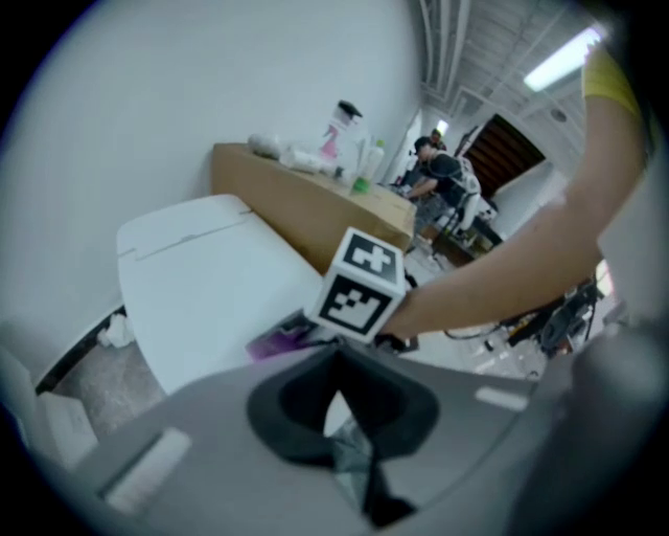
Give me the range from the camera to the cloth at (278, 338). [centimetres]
It's 21.7 cm away.
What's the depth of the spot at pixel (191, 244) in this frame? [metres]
Around 0.287 m.
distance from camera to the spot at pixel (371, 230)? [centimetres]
The spot at pixel (371, 230) sits about 34.6 cm away.
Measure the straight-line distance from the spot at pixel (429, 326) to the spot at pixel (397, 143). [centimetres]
It comes to 369.2 cm.
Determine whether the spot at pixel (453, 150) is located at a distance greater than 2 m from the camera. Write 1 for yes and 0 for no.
1
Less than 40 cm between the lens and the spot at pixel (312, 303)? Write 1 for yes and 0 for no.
1
